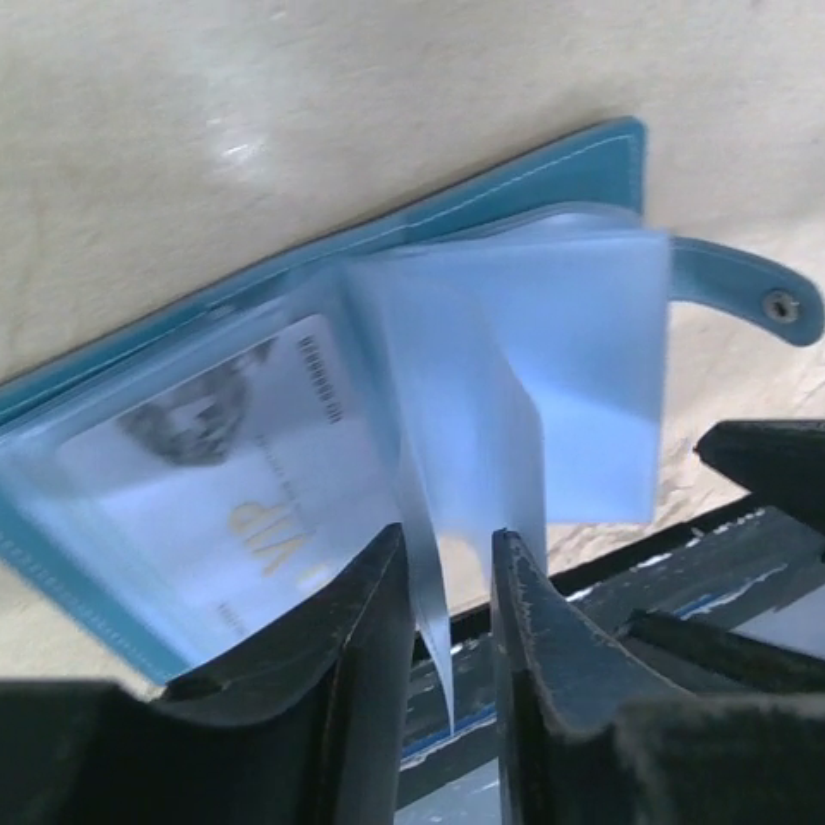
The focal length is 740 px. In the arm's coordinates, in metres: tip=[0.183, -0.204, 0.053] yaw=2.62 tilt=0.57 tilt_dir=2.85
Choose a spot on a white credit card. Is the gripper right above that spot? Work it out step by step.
White credit card: at (231, 473)
Spot straight below the gripper: (374, 434)
Offset right in the picture ≈ -0.033 m
Offset up in the picture ≈ 0.004 m
Picture right, in the arm's axes = (cos(yaw), sin(yaw)) = (cos(2.62), sin(2.62)) = (-0.867, 0.498)
Picture up, in the arm's axes = (-sin(yaw), cos(yaw)) = (-0.498, -0.867)
Move = offset right × picture right + offset up × picture up = -0.033 × (-0.867, 0.498) + 0.004 × (-0.498, -0.867) = (0.027, -0.020) m
New position = tip + move = (0.183, -0.204) + (0.027, -0.020) = (0.210, -0.224) m
Length of the move = √(0.027² + (-0.020)²) = 0.034 m
Lined up (within 0.02 m)? 0.034 ≥ 0.02, so no
